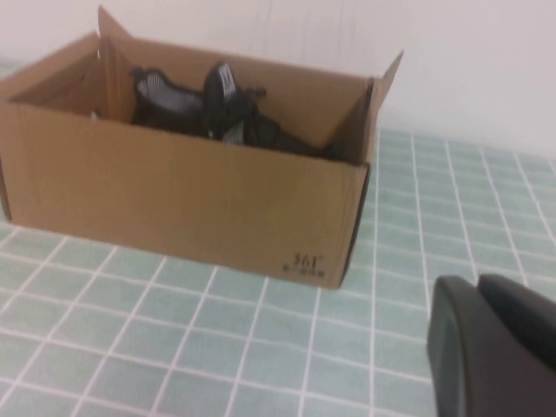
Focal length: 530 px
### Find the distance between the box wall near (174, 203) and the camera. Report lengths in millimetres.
441 mm

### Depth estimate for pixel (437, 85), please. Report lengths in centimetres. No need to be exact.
74 cm

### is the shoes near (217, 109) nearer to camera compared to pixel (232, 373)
no

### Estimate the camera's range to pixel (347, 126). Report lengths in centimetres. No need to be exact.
59 cm

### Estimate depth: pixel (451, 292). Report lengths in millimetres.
107 mm

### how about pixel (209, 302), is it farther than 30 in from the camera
no

